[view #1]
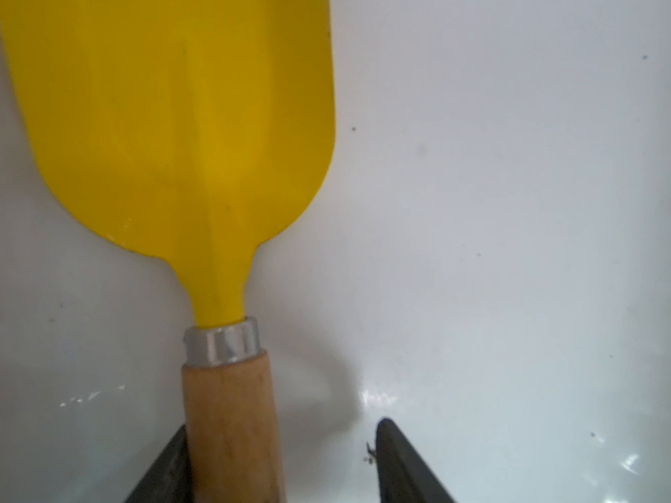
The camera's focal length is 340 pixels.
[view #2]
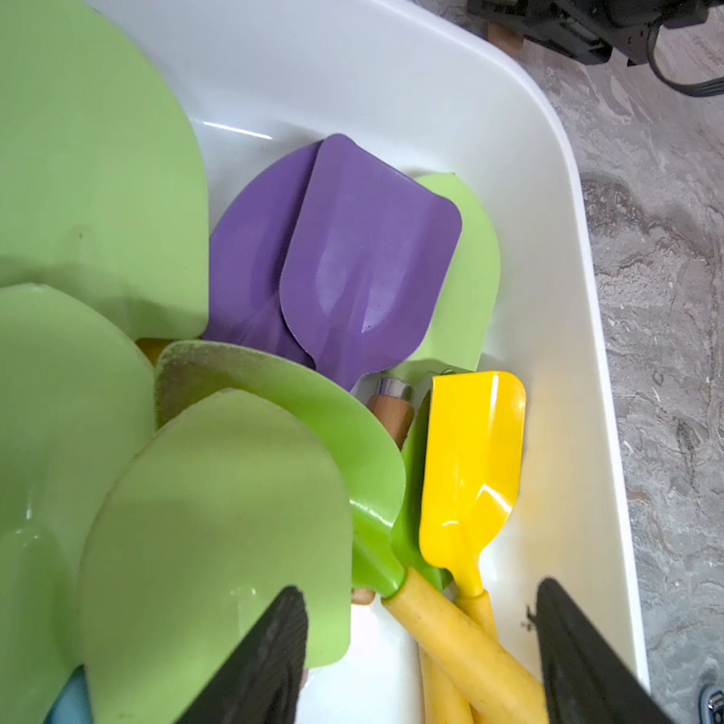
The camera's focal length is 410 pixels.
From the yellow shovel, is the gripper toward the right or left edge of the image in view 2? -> left
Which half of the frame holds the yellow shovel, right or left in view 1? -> left
